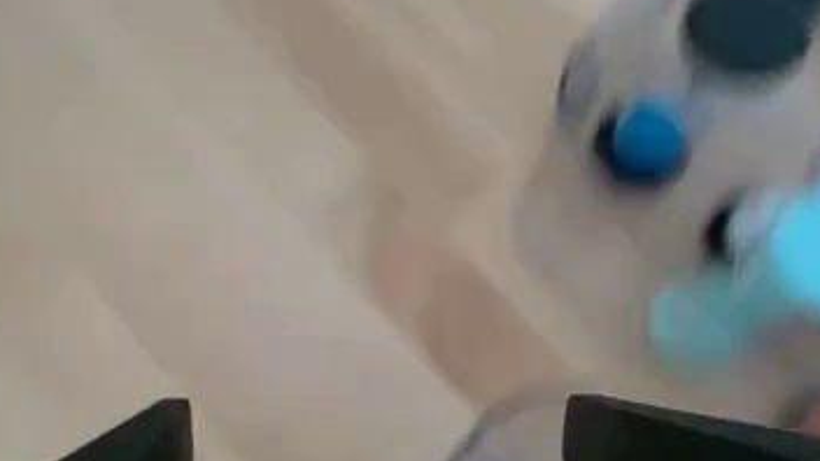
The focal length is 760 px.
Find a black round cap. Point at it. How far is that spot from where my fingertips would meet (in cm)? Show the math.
Where the fingertips would meet: pixel (389, 433), depth ≈ 10.9 cm
Black round cap: pixel (746, 26), depth ≈ 27.5 cm
Ahead = object depth - fingertip depth = 27.5 - 10.9 = 16.6 cm
Right of the fingertips ≈ 14.7 cm
Down from the fingertips ≈ -12.0 cm
Distance = √(ahead² + right² + down²) = √(16.6² + 14.7² + (-12.0)²) = 25.2 cm
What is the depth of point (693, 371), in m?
0.346
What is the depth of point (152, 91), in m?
0.378
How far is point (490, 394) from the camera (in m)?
0.341
